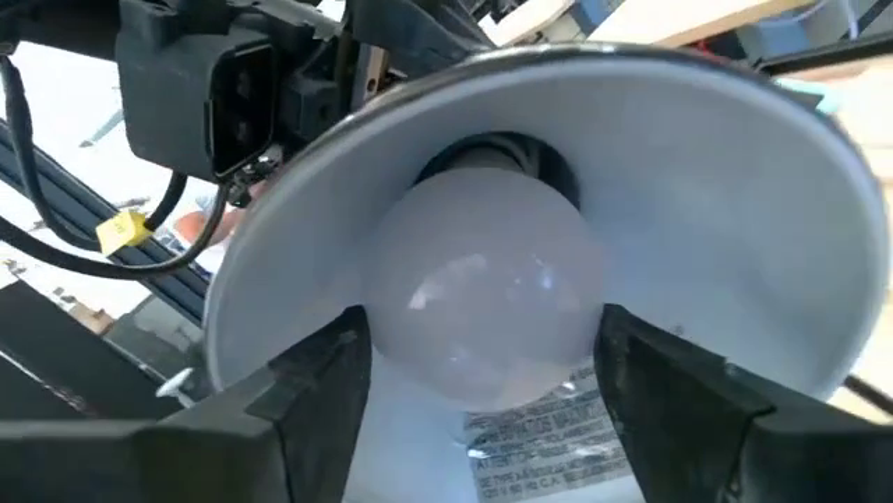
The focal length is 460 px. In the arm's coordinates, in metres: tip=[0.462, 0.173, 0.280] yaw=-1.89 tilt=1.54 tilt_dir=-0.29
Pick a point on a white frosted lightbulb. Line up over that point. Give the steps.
White frosted lightbulb: pixel (487, 302)
Spot straight below the gripper: (489, 325)
Offset right in the picture ~ 0.007 m
Offset up in the picture ~ -0.011 m, after correcting for the viewing angle (in raw pixels, the point is above the landing spot)
Picture right, in the arm's axes = (cos(yaw), sin(yaw)) = (cos(-1.89), sin(-1.89)) = (-0.314, -0.949)
Picture up, in the arm's axes = (-sin(yaw), cos(yaw)) = (0.949, -0.314)
Move = offset right * picture right + offset up * picture up = 0.007 * (-0.314, -0.949) + (-0.011) * (0.949, -0.314) = (-0.013, -0.003) m
Goal = tip + move = (0.462, 0.173) + (-0.013, -0.003) = (0.449, 0.170) m
Length of the move = sqrt((-0.013)**2 + (-0.003)**2) = 0.013 m
Lined up before the move (within 0.02 m)? 0.013 < 0.02, so yes
